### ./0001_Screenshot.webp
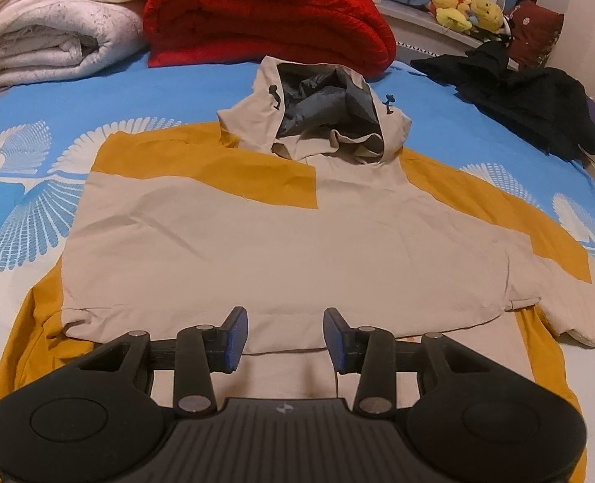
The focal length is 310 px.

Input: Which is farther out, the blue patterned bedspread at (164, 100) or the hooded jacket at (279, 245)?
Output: blue patterned bedspread
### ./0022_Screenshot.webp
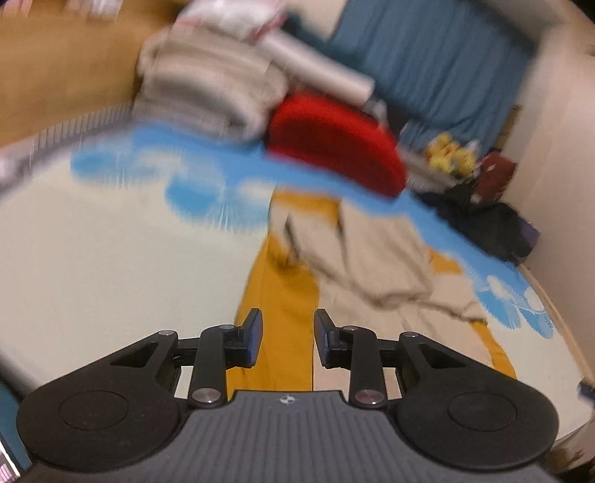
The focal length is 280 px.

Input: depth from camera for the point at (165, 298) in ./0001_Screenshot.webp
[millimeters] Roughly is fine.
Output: 240
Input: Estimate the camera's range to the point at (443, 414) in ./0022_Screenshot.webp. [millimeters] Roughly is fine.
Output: 48
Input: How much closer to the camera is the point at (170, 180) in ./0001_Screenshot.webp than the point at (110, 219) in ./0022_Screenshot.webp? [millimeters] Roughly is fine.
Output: 137
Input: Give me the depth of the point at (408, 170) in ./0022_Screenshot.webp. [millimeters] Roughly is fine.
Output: 1495
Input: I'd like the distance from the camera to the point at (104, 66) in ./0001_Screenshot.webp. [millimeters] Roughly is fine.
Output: 517
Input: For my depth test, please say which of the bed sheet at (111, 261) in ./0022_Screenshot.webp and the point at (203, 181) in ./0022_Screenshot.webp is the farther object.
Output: point at (203, 181) in ./0022_Screenshot.webp
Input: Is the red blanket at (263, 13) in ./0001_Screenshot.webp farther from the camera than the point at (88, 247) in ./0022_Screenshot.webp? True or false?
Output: True.
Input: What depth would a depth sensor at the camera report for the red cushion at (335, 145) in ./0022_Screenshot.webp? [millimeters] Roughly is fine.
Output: 970
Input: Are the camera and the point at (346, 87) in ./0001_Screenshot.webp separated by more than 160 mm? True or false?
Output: True.
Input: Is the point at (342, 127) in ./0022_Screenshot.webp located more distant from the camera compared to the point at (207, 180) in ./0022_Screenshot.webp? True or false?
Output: True.
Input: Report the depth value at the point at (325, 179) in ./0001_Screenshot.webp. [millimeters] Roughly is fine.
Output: 346
